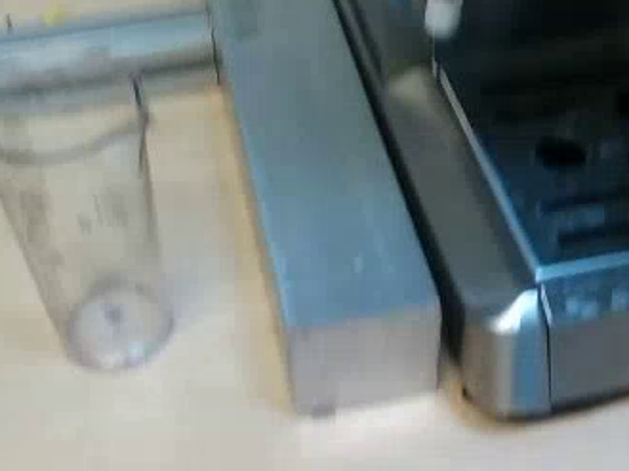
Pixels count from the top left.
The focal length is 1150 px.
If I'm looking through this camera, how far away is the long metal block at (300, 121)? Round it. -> 43 centimeters
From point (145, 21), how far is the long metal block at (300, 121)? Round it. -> 11 centimeters
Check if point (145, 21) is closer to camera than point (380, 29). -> no
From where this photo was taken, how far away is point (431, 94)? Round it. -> 43 centimeters
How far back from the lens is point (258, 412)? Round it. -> 40 centimeters
